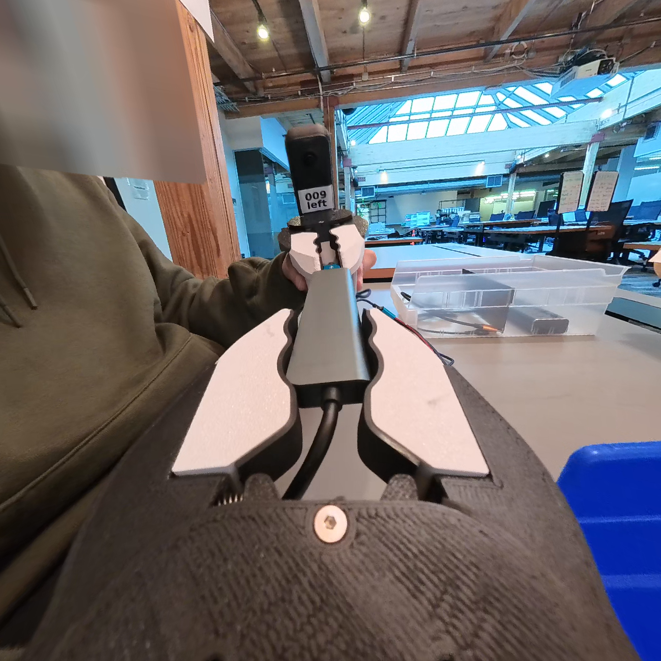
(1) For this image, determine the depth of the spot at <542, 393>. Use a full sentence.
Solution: The camera sees the spot at <542, 393> at a depth of 287 millimeters.
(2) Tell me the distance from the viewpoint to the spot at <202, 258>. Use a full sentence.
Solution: Relative to the camera, the spot at <202, 258> sits at a depth of 919 millimeters.
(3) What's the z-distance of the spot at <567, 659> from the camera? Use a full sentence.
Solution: The distance from the camera to the spot at <567, 659> is 37 millimeters.
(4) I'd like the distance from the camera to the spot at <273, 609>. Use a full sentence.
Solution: In camera coordinates, the spot at <273, 609> has a depth of 41 millimeters.
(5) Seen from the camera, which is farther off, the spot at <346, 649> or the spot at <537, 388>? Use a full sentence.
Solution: Comparing the spot at <537, 388> and the spot at <346, 649>, the more distant object is the spot at <537, 388>.
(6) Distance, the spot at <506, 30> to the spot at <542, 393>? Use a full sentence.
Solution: A straight line from the spot at <506, 30> to the spot at <542, 393> would be 5497 millimeters long.
